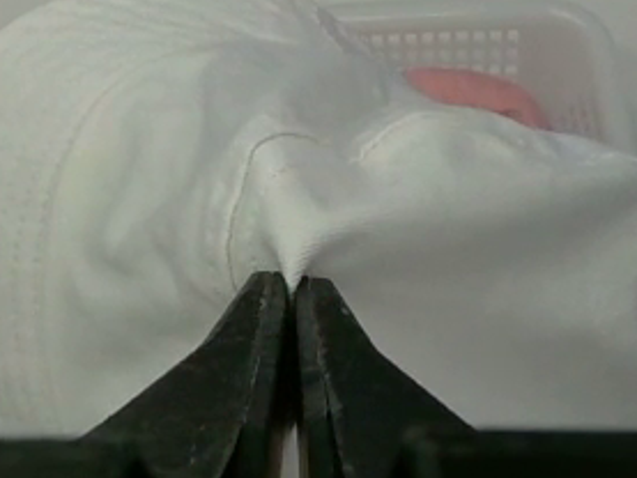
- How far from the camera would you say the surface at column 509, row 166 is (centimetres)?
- 15 centimetres.
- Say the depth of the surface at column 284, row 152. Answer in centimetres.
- 15 centimetres.
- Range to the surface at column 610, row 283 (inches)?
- 6 inches.
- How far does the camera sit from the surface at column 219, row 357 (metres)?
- 0.10 metres.
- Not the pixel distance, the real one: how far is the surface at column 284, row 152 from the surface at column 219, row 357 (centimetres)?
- 5 centimetres.
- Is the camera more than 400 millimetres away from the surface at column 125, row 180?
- No.
